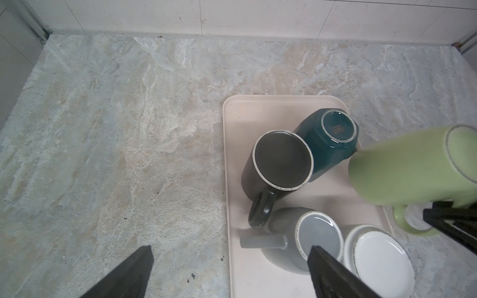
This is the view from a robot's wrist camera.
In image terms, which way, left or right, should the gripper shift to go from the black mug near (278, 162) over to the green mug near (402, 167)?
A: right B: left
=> A
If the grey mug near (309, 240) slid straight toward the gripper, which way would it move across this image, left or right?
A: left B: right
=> A
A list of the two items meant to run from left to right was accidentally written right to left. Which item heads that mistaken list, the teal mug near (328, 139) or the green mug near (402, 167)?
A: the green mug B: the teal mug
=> A
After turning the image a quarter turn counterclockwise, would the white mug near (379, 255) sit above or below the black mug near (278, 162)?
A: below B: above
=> B
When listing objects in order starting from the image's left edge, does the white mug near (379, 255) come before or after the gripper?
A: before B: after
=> B
